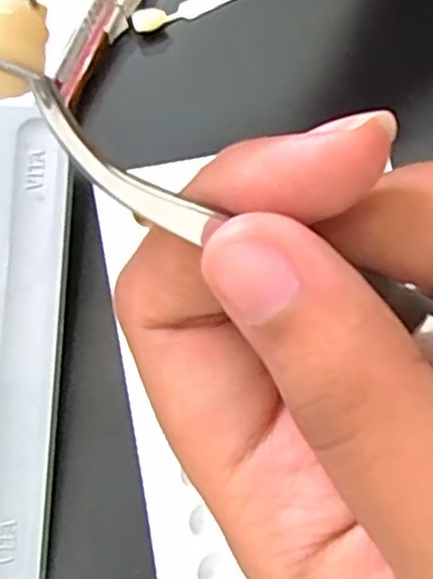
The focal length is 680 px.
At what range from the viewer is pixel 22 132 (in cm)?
21.3

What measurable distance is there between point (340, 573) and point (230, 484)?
1.9 cm

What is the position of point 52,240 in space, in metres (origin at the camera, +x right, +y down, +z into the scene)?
(-0.049, -0.013, 0.208)

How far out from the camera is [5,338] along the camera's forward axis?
0.653 feet

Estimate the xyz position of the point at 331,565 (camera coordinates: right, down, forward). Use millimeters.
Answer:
(15, 37, 85)

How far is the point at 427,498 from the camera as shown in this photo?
0.068 m

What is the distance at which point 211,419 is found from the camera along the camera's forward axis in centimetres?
9.1

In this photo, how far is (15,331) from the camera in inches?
7.87

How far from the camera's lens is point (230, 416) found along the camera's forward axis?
3.57 inches

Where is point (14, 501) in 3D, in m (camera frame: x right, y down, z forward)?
(-0.057, 0.060, 0.187)

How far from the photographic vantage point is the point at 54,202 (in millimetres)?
210

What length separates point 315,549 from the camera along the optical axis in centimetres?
8.6

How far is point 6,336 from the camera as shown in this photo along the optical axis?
19.9cm
